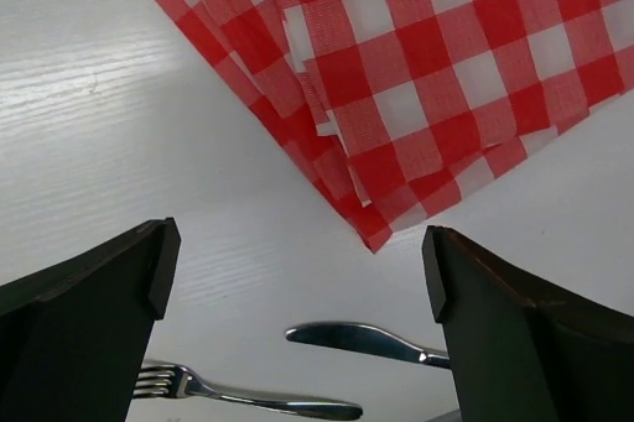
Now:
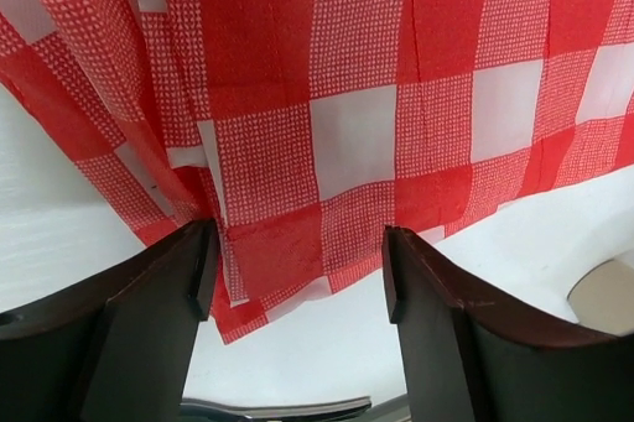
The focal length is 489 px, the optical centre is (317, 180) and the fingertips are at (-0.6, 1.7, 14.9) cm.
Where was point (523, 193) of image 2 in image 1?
[523, 130]
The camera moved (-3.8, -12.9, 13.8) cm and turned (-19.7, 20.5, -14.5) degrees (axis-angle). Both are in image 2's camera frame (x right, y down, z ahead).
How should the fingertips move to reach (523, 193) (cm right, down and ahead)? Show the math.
Match in image 1: (523, 130)
Lens distortion: small
With the camera's turn undone = (523, 130) rotated by (19.7, -20.5, 14.5) degrees = (373, -7)
Parallax in y = -7 - 193 = -200 px
Pixels from centre = -7 - 180 = -187 px
Depth = (focal length × move down - pixels from centre × move ahead) / parallax = (489 × (-12.9) - (-187) × 13.8) / (-200) = (-6308.1 - (-2580.6)) / (-200) = -3727.5 / (-200) = 18.6 cm
Right of the camera = (x - centre x) × depth / focal length = (523 - 317) × 18.6 / 489 = 7.8 cm
Down from the camera = (y - centre y) × depth / focal length = (193 - 180) × 18.6 / 489 = 0.5 cm
Offset = (right, down, depth) - fingertips = (7.8, 0.5, 18.6) - (-0.6, 1.7, 14.9) = (8.4, -1.2, 3.7) cm
Is that point where the fingertips would close? no
